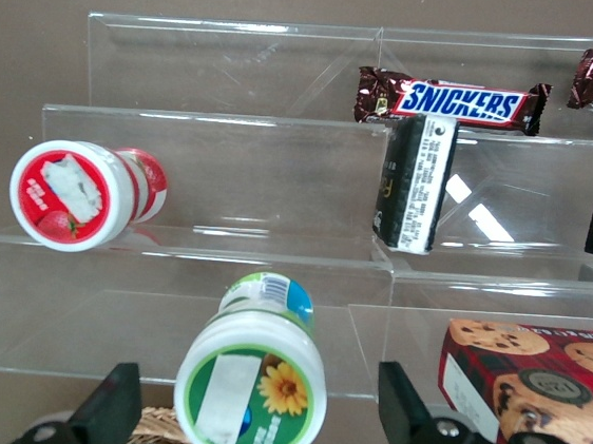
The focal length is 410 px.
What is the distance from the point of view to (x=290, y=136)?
0.288m

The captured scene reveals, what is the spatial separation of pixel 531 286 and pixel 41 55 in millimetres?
413

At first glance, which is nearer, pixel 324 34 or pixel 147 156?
pixel 147 156

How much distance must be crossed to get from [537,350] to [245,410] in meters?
0.140

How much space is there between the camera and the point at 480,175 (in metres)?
0.333

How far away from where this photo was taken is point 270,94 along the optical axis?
35.1 centimetres

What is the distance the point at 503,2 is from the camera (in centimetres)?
34.2

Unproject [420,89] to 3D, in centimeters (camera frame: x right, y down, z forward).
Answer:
(9.2, -9.9, 30.4)

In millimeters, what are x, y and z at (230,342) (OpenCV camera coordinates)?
(-23, 42, 139)

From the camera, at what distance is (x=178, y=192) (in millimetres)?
297

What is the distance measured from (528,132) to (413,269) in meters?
0.170

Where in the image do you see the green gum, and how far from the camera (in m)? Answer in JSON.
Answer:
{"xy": [251, 398], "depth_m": 0.140}

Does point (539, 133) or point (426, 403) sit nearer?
point (426, 403)

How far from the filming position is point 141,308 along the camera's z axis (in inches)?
8.95

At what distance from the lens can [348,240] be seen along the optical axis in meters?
0.304

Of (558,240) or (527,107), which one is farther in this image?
(558,240)

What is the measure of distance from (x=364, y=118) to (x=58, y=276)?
239mm

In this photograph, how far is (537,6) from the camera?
34.3 centimetres
